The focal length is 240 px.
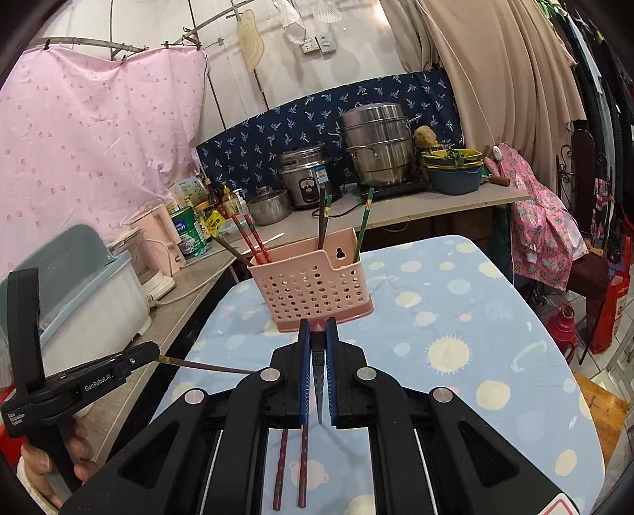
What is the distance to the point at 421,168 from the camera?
0.905 meters

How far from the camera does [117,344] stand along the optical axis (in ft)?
1.230

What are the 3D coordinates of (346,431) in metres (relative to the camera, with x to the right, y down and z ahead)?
(0.034, 0.203, 0.252)

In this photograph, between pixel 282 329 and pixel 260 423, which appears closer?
pixel 260 423

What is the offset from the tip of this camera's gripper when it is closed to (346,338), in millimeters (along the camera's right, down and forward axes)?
(44, 83, 265)

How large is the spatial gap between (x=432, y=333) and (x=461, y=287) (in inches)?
5.00

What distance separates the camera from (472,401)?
22.2 cm

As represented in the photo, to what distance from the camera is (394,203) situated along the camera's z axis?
839mm

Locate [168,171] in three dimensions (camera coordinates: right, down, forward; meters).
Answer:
(-0.763, -0.479, 1.009)

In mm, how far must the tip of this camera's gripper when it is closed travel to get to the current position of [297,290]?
285

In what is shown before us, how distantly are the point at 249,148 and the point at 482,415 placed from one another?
4.619 feet

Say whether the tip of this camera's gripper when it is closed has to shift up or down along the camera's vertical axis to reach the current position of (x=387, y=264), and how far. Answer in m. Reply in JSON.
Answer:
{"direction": "up", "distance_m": 0.041}

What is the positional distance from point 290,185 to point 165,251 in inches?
22.88

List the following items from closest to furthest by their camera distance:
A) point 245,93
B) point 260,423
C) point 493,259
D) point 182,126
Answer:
point 260,423, point 493,259, point 182,126, point 245,93

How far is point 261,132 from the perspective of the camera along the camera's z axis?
114.0 cm

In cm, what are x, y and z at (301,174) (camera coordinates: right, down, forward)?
(-7.0, -38.2, 97.0)

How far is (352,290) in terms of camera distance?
0.412 meters

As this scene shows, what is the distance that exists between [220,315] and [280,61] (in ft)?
4.428

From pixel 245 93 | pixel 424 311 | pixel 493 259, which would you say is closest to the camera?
pixel 424 311

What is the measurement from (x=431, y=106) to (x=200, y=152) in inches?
50.80

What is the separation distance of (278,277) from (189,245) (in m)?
0.699

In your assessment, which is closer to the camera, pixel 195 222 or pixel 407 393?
pixel 407 393

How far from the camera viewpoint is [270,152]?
1.202 m

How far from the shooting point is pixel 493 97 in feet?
2.445

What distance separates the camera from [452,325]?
0.338 m

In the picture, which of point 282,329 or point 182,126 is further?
point 182,126

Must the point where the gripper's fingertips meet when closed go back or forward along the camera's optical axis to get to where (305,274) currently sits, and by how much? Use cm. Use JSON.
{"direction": "forward", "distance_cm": 26.6}
